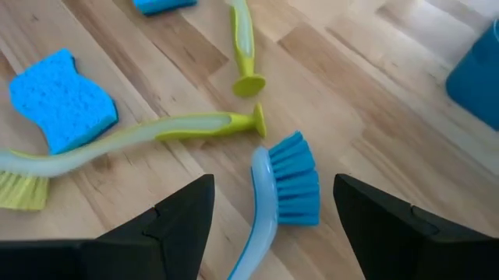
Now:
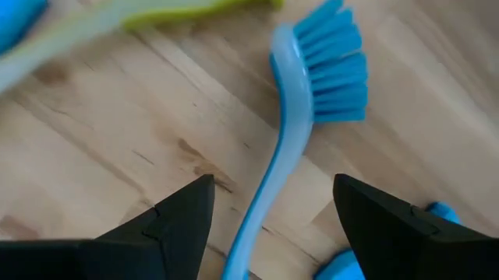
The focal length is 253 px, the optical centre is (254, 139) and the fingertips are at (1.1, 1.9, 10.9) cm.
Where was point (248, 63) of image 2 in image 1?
[238, 172]
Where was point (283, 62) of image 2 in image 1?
[258, 173]
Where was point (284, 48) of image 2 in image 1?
[260, 163]
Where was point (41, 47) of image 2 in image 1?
[103, 146]
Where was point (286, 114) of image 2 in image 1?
[257, 212]
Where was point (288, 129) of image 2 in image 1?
[258, 223]
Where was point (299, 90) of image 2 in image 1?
[268, 195]
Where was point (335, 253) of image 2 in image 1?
out of view
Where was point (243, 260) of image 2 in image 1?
out of view
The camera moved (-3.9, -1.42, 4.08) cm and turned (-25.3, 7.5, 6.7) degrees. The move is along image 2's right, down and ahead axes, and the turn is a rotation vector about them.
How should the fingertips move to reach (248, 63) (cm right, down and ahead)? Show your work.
Same point in image 1: (238, 172)
Lens distortion: small
With the camera's turn undone = (238, 172) rotated by (25.3, -7.5, -6.7) degrees = (200, 61)
Disparity in x = 200 − 248 = -48 px
Pixels from centre = 200 − 254 = -54 px
Depth = (focal length × move right − pixels from centre × move ahead) ÷ disparity = (253 × (-3.9) − (-54) × 4.08) ÷ (-48) = (-986.7 − (-220.32)) ÷ (-48) = -766.38 ÷ (-48) = 16.0 cm
Right of the camera = (x − centre x) × depth ÷ focal length = (248 − 254) × 16.0 ÷ 253 = -0.4 cm
Down from the camera = (y − centre y) × depth ÷ focal length = (63 − 139) × 16.0 ÷ 253 = -4.8 cm
From the fingertips = (right, down, depth) − fingertips = (-0.4, -4.8, 16.0) − (1.1, 1.9, 10.9) = (-1.5, -6.7, 5.1) cm
Between the fingers? no
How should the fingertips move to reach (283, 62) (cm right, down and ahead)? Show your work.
Same point in image 1: (258, 173)
Lens distortion: small
With the camera's turn undone = (258, 173) rotated by (25.3, -7.5, -6.7) degrees = (221, 60)
Disparity in x = 221 − 283 = -62 px
Pixels from centre = 221 − 254 = -33 px
Depth = (focal length × move right − pixels from centre × move ahead) ÷ disparity = (253 × (-3.9) − (-33) × 4.08) ÷ (-62) = (-986.7 − (-134.64)) ÷ (-62) = -852.06 ÷ (-62) = 13.7 cm
Right of the camera = (x − centre x) × depth ÷ focal length = (283 − 254) × 13.7 ÷ 253 = 1.6 cm
Down from the camera = (y − centre y) × depth ÷ focal length = (62 − 139) × 13.7 ÷ 253 = -4.2 cm
From the fingertips = (right, down, depth) − fingertips = (1.6, -4.2, 13.7) − (1.1, 1.9, 10.9) = (0.5, -6.1, 2.8) cm
Between the fingers? no
